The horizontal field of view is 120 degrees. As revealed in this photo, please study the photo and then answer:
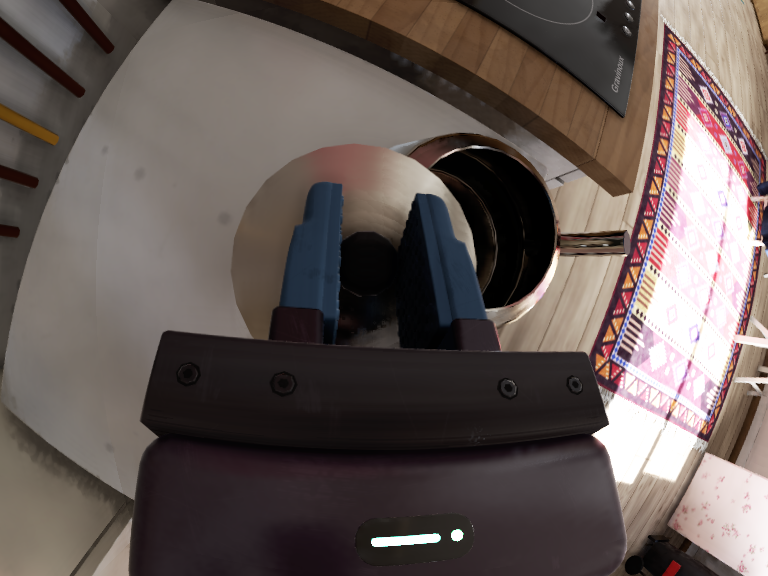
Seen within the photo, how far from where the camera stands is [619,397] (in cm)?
144.1

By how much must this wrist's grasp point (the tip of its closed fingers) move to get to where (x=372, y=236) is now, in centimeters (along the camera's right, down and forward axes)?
(0.1, 0.2, 0.0)

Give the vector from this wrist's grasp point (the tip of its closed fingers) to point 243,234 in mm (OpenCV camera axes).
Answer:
(-58, -3, 24)

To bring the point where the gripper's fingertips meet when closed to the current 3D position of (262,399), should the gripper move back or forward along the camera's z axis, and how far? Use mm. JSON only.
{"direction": "back", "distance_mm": 71}

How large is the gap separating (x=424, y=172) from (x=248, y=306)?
0.102 metres

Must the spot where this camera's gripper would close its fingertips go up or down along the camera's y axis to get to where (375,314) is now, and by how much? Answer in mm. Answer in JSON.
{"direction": "down", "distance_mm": 32}

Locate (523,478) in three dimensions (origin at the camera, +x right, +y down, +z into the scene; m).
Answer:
(0.025, 0.034, 0.056)

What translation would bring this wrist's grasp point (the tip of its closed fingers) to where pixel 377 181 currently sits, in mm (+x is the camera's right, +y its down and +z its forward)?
(2, -25, 26)

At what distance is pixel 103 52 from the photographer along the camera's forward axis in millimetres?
375

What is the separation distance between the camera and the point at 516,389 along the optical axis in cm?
6.9

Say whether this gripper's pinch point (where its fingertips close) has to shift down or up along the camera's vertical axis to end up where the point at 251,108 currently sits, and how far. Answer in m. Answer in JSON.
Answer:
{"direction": "up", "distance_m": 0.168}

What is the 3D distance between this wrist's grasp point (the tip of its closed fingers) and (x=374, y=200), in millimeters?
27

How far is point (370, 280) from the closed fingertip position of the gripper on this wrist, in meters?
0.018

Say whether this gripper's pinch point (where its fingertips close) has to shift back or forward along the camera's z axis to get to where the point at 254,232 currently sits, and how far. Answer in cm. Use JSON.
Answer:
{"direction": "forward", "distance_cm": 2.3}

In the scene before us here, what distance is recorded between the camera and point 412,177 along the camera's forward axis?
0.535ft

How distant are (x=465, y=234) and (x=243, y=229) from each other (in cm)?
10.3

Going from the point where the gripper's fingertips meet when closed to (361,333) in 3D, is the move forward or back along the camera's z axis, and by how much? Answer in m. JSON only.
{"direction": "forward", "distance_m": 0.023}

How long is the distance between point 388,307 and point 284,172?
7.7cm

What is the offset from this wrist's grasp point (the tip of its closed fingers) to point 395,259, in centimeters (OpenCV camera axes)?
(0.9, 1.1, 0.3)

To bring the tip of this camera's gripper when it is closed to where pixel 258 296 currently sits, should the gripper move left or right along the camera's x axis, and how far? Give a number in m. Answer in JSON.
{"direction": "left", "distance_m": 0.049}
